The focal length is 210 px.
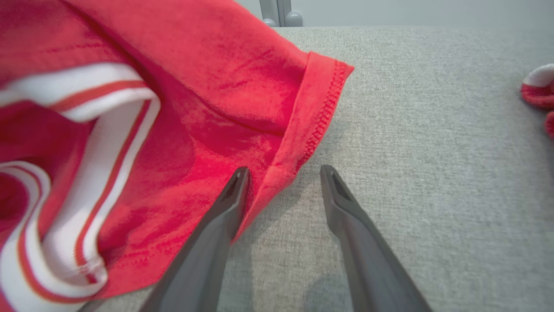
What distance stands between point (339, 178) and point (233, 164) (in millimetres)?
54

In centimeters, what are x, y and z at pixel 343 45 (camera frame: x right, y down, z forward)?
(5.7, -9.2, 17.8)

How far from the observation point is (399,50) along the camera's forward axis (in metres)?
0.167

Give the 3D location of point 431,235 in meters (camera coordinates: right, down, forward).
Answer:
(0.063, 0.033, 0.086)

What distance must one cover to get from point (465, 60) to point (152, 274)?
0.235 meters

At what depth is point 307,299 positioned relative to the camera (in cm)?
7.8

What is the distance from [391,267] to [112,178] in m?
0.120

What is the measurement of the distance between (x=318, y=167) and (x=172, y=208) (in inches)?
2.88

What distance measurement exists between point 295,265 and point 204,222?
0.040m

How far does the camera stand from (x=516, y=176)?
0.096m

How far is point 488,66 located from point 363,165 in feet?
0.438

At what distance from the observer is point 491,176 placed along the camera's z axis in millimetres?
97

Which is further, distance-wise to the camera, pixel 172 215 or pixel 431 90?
pixel 431 90

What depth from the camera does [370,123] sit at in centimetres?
12.2

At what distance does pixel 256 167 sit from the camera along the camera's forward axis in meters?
0.108

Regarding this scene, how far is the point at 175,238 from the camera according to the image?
0.094m

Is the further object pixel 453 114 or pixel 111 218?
pixel 453 114

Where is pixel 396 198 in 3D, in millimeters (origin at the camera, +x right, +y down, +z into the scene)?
(54, 19, 96)

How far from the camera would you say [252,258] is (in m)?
0.087

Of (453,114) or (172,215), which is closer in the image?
(172,215)

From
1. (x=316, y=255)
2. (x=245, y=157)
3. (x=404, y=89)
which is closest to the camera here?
(x=316, y=255)

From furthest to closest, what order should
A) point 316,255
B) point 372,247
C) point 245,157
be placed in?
1. point 245,157
2. point 316,255
3. point 372,247

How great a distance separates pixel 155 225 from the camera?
0.097 metres
